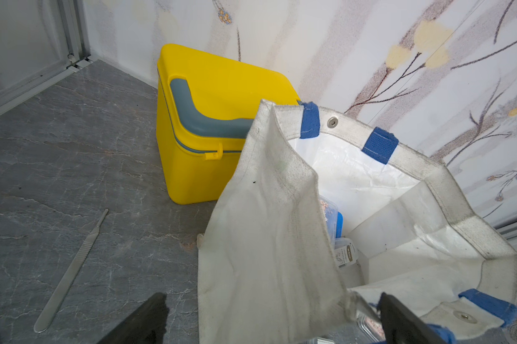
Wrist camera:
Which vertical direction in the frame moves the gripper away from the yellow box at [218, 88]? Down
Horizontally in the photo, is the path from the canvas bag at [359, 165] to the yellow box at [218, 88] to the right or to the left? Left
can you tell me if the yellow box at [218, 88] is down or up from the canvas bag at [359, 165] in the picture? Up
